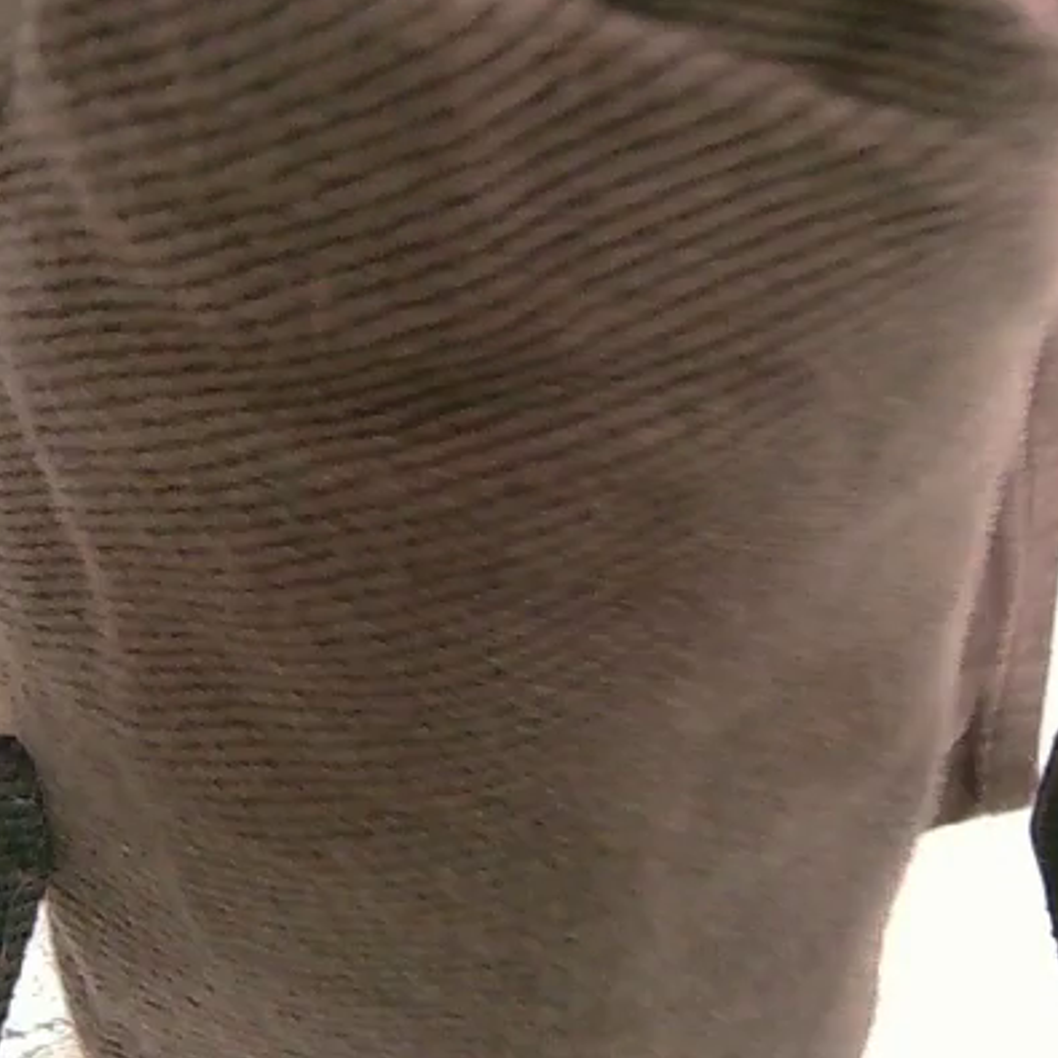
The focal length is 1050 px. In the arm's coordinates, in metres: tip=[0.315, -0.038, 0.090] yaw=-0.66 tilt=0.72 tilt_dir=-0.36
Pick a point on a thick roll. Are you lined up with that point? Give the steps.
Thick roll: at (472, 445)
Going straight down, the gripper lands at: (539, 789)
Error right in the picture ~ -0.022 m
Error up in the picture ~ 0.041 m
Picture right, in the arm's axes = (cos(yaw), sin(yaw)) = (cos(-0.66), sin(-0.66)) = (0.790, -0.613)
Picture up, in the arm's axes = (-sin(yaw), cos(yaw)) = (0.613, 0.790)
Move = error right * picture right + error up * picture up = -0.022 * (0.790, -0.613) + 0.041 * (0.613, 0.790) = (0.008, 0.046) m
Target = tip + move = (0.315, -0.038) + (0.008, 0.046) = (0.323, 0.008) m
Length of the move = sqrt(0.008**2 + 0.046**2) = 0.047 m
Lined up (within 0.02 m)? 0.047 >= 0.02, so no
